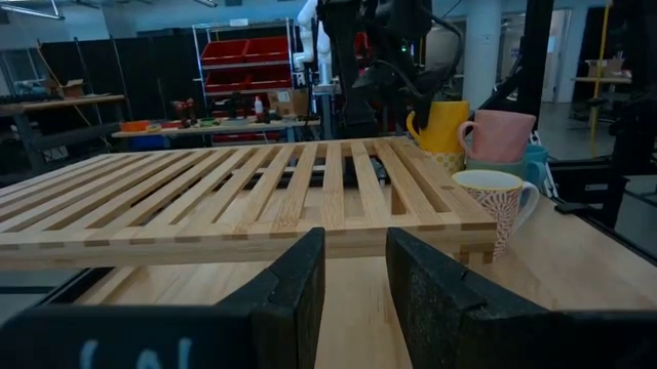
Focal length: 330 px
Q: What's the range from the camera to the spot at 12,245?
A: It's roughly 7.6 inches from the lens.
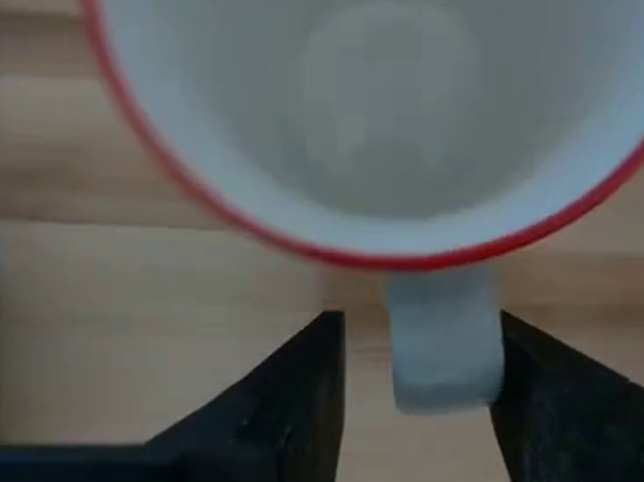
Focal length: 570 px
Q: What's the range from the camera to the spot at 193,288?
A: It's roughly 7.3 inches from the lens.
